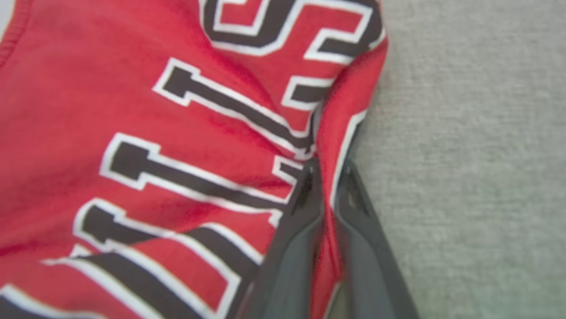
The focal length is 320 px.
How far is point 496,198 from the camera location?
0.272ft

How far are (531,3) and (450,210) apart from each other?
104mm

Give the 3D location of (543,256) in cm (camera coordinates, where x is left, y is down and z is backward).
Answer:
(-6.7, 2.6, -7.3)

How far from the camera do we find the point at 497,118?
0.09 metres

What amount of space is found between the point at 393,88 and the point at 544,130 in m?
0.05

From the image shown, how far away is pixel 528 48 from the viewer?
10.5 cm

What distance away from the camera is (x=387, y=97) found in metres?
0.11

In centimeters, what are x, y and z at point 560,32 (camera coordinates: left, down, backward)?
(-10.8, -4.9, -10.6)

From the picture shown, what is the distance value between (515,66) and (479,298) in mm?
82

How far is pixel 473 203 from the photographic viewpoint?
0.08 m

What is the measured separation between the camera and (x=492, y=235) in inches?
3.11

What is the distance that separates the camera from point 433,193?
3.45 inches

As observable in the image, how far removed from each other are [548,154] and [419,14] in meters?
0.08

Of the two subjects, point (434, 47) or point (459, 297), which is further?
point (434, 47)

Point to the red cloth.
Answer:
(134,114)

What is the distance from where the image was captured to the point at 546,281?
2.79 inches
